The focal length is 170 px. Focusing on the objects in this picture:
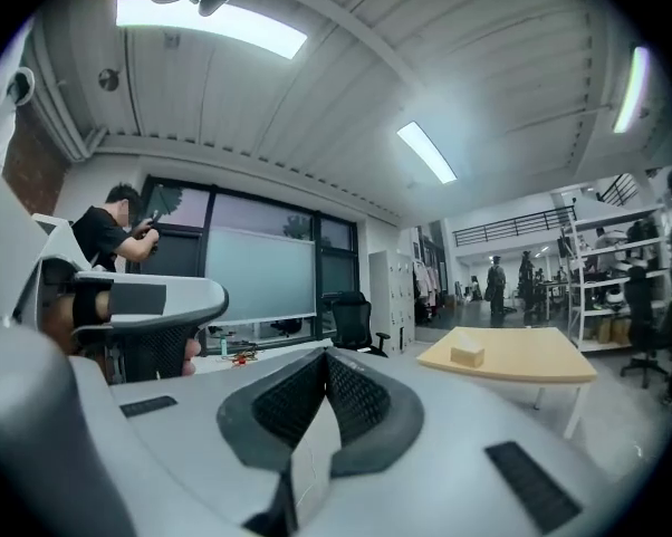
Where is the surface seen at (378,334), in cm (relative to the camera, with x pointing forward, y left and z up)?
(179.3, -48.1, -73.2)

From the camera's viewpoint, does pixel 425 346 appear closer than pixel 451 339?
No

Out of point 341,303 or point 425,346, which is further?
point 425,346

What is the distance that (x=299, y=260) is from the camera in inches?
99.17

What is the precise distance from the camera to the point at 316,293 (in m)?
2.591

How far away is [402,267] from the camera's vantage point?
2959 millimetres

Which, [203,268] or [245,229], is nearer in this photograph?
[203,268]

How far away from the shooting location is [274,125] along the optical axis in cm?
131.4

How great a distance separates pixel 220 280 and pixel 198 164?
140.1 centimetres

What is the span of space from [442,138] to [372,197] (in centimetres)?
152.1

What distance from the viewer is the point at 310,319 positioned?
2594 millimetres

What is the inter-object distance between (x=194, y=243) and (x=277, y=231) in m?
1.118

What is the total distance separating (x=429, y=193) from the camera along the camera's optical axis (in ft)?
8.721

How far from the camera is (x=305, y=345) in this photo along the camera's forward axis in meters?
2.280

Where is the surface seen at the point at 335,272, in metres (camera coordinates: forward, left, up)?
(2.958, 0.009, -0.080)

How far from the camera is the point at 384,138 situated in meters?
1.568

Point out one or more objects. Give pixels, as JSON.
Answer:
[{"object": "tissue box", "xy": [468, 355]}]

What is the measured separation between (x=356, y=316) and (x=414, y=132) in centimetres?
196.8
